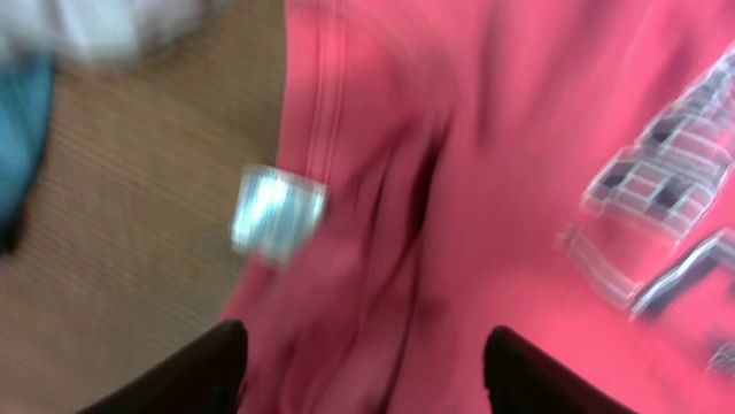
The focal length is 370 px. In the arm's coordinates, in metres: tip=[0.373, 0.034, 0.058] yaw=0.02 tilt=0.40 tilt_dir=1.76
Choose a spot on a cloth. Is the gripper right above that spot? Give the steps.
Cloth: at (471, 104)
Going straight down, the gripper lands at: (377, 278)
Offset right in the picture: about 0.037 m
Offset up in the picture: about 0.073 m
Picture right, in the arm's axes = (cos(yaw), sin(yaw)) = (cos(0.02), sin(0.02)) = (1.000, 0.020)
Picture up, in the arm's axes = (-sin(yaw), cos(yaw)) = (-0.020, 1.000)
Move = offset right * picture right + offset up * picture up = 0.037 * (1.000, 0.020) + 0.073 * (-0.020, 1.000) = (0.036, 0.074) m
Target = tip + move = (0.373, 0.034) + (0.036, 0.074) = (0.409, 0.108) m
Distance to move = sqrt(0.036^2 + 0.074^2) = 0.082 m
Lined up (within 0.02 m)? 0.082 >= 0.02, so no
